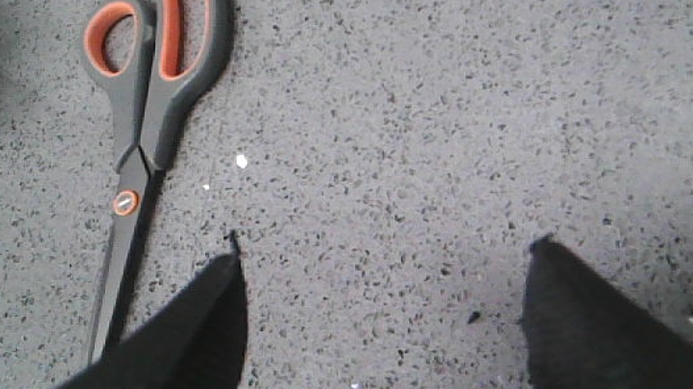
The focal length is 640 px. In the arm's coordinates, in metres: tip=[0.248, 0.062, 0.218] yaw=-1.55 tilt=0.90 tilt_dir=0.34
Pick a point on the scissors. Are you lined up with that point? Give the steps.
Scissors: pixel (151, 93)
Spot straight below the gripper: (515, 359)
Offset right in the picture ≈ -0.144 m
Offset up in the picture ≈ 0.119 m
Picture right, in the arm's axes = (cos(yaw), sin(yaw)) = (cos(-1.55), sin(-1.55)) = (0.021, -1.000)
Picture up, in the arm's axes = (-sin(yaw), cos(yaw)) = (1.000, 0.021)
Move = offset right × picture right + offset up × picture up = -0.144 × (0.021, -1.000) + 0.119 × (1.000, 0.021) = (0.116, 0.146) m
New position = tip + move = (0.248, 0.062) + (0.116, 0.146) = (0.364, 0.208) m
Length of the move = √(0.116² + 0.146²) = 0.186 m
Lined up (within 0.02 m)? 0.186 ≥ 0.02, so no
